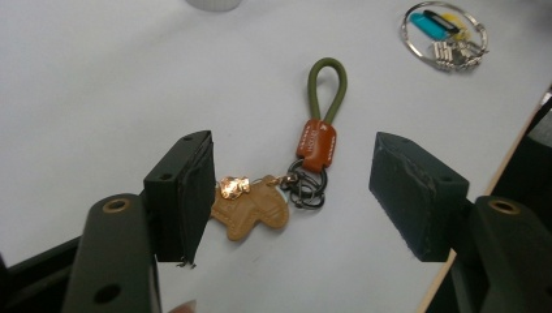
<question>please estimate depth for the keychain at (287, 189)
I need it in cm. A rough figure will do.</question>
<answer>19 cm</answer>
<question>Determine whether the point at (366, 248) is positioned at a distance of less than 8 cm from the camera.</question>
<answer>no</answer>
<question>Looking at this photo, what's the depth of the point at (392, 198)? I need it in cm. A rough figure will do.</question>
<answer>10 cm</answer>
<question>Is the point at (526, 22) more remote from the camera than the point at (184, 277)?</question>
<answer>yes</answer>
<question>camera to the point at (324, 277) distance pls
I need it in cm. A rough figure will do.</question>
<answer>17 cm</answer>
<question>Give me the depth of the point at (462, 157). I need it in cm. A rough figure will do.</question>
<answer>23 cm</answer>
